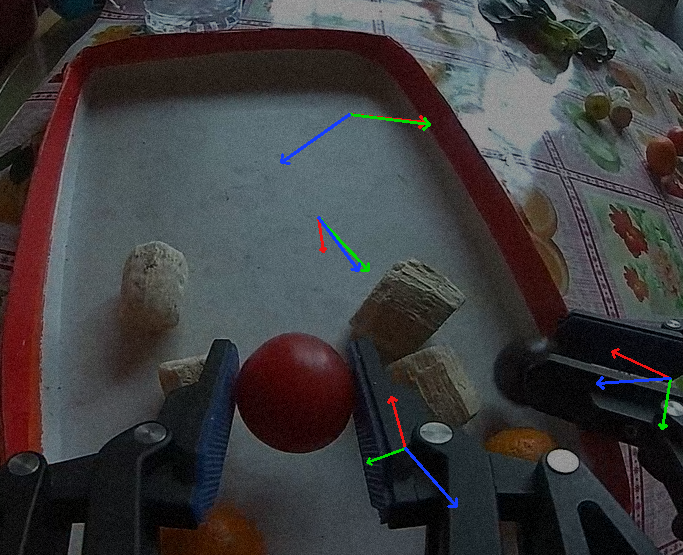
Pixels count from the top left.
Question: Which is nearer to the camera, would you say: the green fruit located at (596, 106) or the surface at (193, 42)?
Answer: the surface at (193, 42)

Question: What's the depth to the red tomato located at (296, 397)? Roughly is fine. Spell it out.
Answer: ten centimetres

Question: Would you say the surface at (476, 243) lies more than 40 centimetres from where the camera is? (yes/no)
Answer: no

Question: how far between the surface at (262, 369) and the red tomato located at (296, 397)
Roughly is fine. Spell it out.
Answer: one centimetre

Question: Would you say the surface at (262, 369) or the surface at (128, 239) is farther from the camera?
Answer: the surface at (128, 239)

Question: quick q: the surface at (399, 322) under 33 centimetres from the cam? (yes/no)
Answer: yes

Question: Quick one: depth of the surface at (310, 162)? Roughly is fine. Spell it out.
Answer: twenty-one centimetres

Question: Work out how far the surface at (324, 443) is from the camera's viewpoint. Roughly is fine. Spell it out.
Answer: eleven centimetres

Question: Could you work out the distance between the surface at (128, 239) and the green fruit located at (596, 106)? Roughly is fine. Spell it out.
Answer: thirty-seven centimetres

